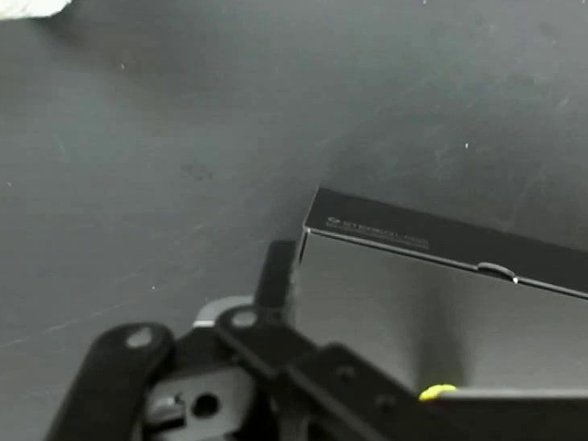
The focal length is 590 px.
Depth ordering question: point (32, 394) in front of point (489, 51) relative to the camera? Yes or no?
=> No.
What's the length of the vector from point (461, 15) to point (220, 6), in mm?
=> Approx. 138 millimeters.
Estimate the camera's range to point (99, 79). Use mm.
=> Approx. 363 millimeters.
